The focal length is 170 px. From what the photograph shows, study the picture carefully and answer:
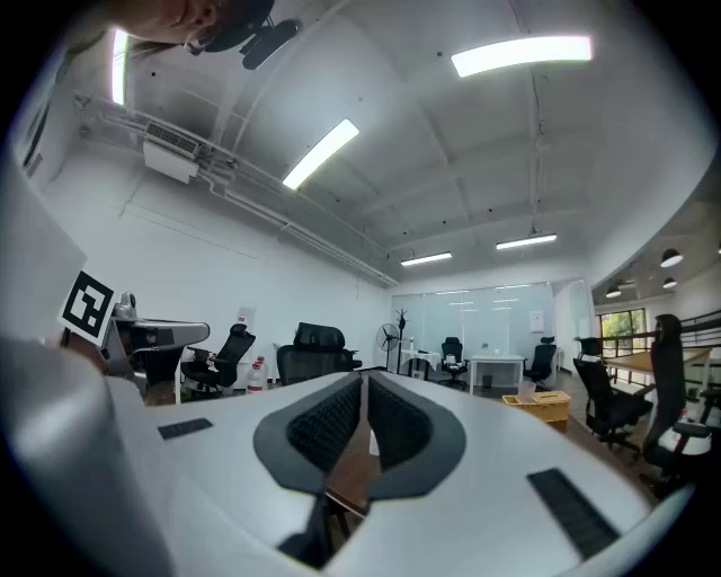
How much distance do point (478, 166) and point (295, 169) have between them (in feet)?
8.46

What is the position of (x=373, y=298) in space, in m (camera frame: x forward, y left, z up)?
(4.945, -0.249, -0.258)

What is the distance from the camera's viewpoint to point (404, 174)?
2600 millimetres

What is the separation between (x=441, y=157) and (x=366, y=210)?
1.70 metres

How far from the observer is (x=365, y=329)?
449.9cm

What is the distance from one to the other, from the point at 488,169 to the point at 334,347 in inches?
135.20

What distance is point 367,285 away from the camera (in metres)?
4.82

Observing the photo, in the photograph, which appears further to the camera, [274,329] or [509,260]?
[509,260]

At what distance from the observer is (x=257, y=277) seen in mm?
2613

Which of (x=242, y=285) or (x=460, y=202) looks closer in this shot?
(x=242, y=285)

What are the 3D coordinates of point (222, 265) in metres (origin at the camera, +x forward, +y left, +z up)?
(2.189, 2.226, 0.374)

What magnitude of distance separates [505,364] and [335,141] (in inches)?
188.03

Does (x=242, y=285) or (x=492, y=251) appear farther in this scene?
(x=492, y=251)

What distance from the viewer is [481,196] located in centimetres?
268.7

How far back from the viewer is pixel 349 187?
9.878ft

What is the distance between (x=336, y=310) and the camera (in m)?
3.85

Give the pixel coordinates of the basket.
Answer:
(539,406)

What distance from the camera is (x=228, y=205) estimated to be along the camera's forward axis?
2.27 meters
